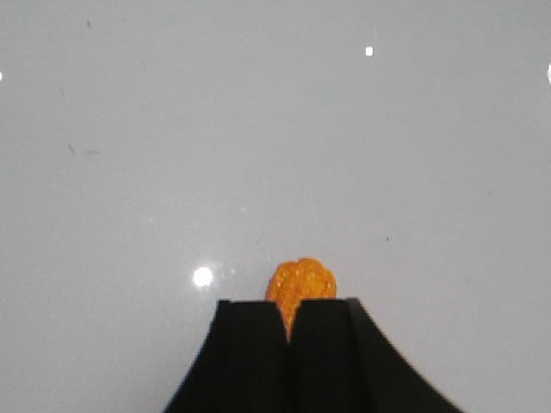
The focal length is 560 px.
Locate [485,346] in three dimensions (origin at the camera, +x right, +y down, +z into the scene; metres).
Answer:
(0.138, 0.092, 0.371)

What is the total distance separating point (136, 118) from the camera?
1.759 ft

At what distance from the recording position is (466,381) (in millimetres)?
358

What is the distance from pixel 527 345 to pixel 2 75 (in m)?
0.556

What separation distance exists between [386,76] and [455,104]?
0.073 meters

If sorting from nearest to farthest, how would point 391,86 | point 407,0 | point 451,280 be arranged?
point 451,280
point 391,86
point 407,0

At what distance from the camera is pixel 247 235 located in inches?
17.37

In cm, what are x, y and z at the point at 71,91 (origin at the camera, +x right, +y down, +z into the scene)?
(-20.8, -11.7, 57.0)

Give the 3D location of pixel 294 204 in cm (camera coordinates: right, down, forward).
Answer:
(1.6, -0.1, 45.6)

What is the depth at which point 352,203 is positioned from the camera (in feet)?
1.482

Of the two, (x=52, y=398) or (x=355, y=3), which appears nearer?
(x=52, y=398)

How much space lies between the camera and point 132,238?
0.450 meters

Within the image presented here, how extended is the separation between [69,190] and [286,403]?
0.437 m

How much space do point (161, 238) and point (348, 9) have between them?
1.128 feet

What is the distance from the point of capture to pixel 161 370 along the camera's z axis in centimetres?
38.0

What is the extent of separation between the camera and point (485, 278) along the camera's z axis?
1.314 ft

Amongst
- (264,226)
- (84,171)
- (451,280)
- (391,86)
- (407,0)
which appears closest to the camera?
(451,280)

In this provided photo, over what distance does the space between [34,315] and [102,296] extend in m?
0.049

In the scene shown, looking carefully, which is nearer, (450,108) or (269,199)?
(269,199)

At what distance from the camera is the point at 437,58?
552 mm

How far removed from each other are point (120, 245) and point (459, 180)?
27.8 centimetres

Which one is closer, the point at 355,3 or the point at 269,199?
the point at 269,199

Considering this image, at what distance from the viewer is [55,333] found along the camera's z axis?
0.402 meters
